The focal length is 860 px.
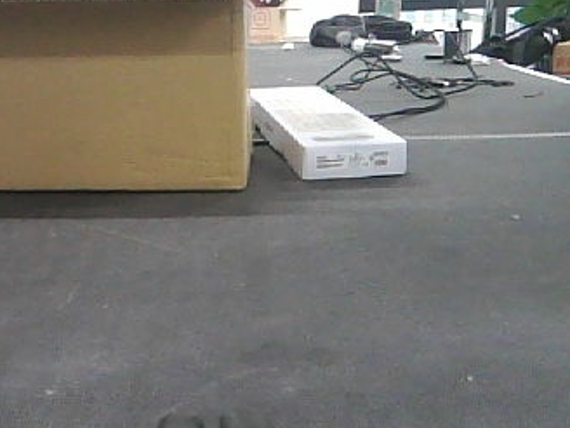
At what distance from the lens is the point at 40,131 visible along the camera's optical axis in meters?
1.056

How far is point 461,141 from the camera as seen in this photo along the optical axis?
1.386 metres

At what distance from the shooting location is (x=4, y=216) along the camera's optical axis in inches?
38.56

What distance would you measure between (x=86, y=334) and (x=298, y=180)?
0.548 meters

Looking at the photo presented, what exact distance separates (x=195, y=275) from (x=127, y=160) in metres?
0.340

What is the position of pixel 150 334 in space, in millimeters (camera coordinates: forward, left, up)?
(644, 102, -92)

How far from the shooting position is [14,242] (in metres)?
0.879

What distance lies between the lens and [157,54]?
1032 millimetres

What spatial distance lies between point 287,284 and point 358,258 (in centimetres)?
10.0

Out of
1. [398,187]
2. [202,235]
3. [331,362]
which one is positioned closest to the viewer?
[331,362]

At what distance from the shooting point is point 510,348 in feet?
2.049

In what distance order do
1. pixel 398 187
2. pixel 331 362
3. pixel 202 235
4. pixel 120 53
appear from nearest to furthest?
pixel 331 362, pixel 202 235, pixel 120 53, pixel 398 187

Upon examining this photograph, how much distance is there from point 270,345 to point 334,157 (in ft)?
1.790

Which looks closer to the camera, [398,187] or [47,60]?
[47,60]

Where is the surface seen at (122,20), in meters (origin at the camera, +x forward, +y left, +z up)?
(1.019, 0.193, 0.230)

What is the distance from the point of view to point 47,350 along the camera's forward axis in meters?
0.618

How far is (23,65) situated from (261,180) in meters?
0.338

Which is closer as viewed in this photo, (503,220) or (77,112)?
(503,220)

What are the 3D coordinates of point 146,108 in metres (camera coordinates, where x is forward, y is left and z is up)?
(1.050, 0.170, 0.129)

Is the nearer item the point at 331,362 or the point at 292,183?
the point at 331,362

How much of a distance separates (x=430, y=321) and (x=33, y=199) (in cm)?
57.8

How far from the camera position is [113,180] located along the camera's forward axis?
1.075m

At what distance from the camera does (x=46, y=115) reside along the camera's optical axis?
104.9 cm
